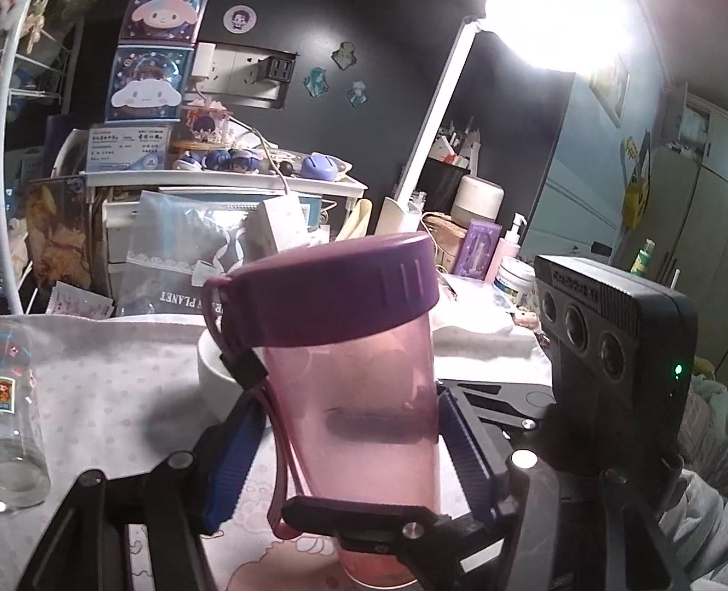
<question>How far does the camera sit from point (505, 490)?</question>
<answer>about 7.1 centimetres</answer>
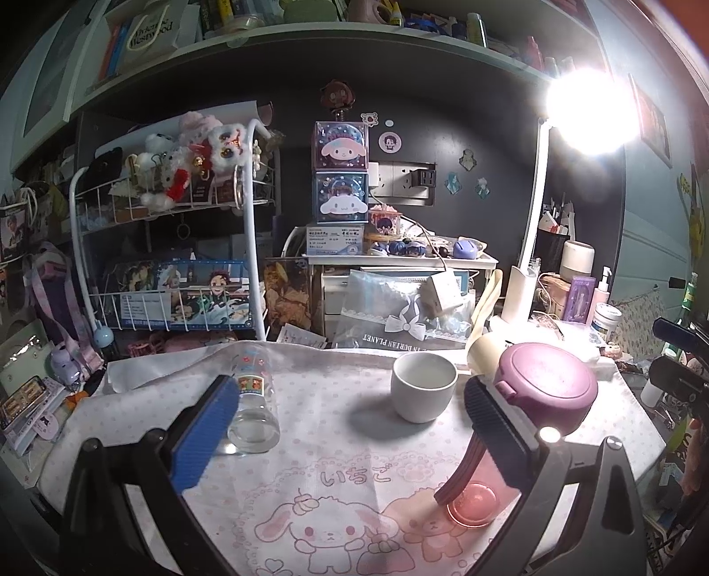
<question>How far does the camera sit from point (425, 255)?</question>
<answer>about 44.7 centimetres</answer>
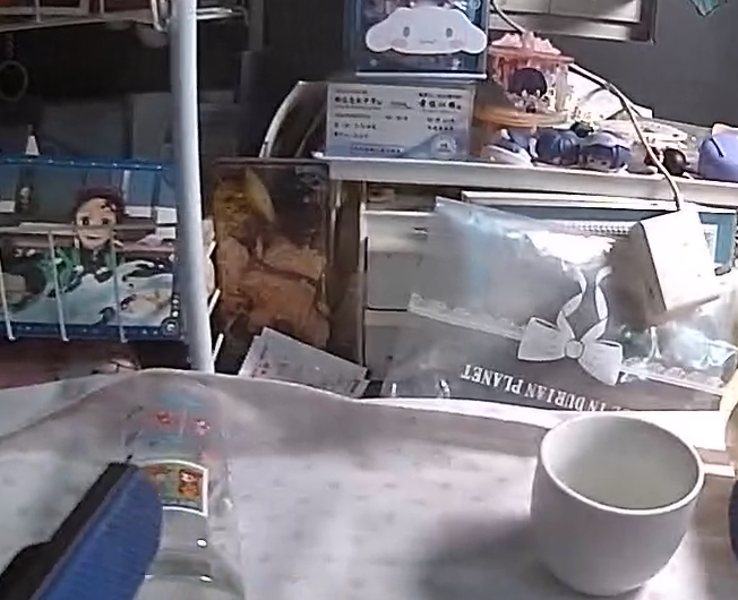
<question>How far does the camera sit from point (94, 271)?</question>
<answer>about 38.6 centimetres</answer>
